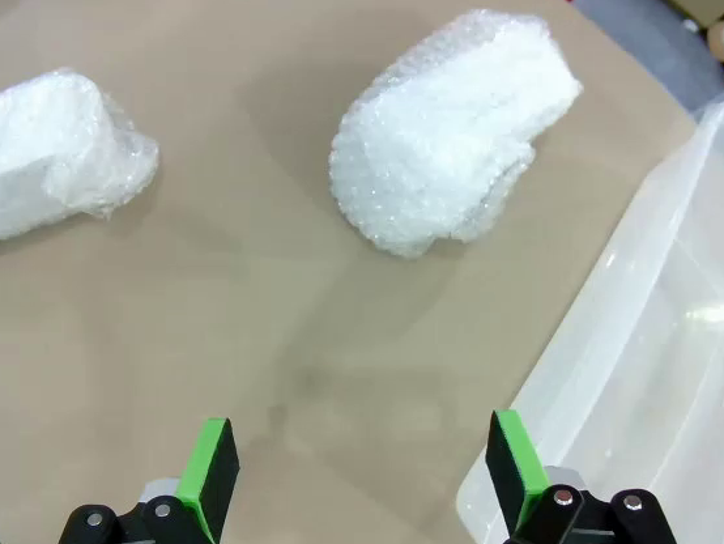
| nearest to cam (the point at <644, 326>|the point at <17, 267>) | the point at <17, 267> |
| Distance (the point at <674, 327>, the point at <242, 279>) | 30.9 cm |
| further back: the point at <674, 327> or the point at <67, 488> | the point at <674, 327> |
